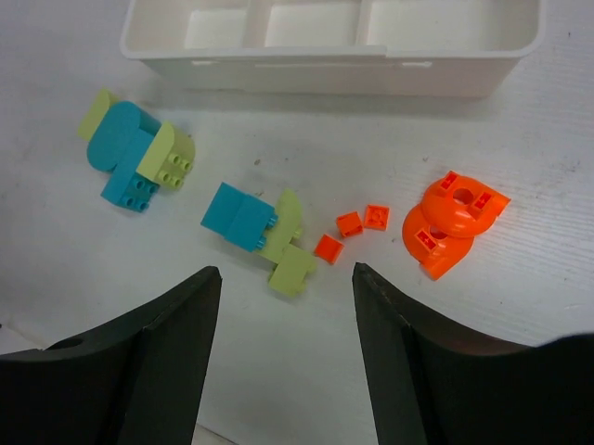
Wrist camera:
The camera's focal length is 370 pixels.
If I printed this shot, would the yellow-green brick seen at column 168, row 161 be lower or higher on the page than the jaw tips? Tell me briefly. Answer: The yellow-green brick seen at column 168, row 161 is higher in the shot.
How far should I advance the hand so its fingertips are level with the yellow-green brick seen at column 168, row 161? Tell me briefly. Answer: About 14.2 cm, forward only.
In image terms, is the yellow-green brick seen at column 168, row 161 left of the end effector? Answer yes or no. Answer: yes
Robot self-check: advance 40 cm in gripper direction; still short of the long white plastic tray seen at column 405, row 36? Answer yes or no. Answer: no
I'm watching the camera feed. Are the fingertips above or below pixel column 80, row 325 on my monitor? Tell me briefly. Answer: In the 2D image, the fingertips are above pixel column 80, row 325.
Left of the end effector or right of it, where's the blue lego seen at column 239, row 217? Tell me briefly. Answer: Left for the blue lego seen at column 239, row 217.
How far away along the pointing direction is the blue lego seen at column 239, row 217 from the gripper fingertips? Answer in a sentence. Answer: The blue lego seen at column 239, row 217 is 6.6 cm ahead.
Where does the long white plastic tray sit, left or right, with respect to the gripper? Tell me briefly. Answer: Right for the long white plastic tray.
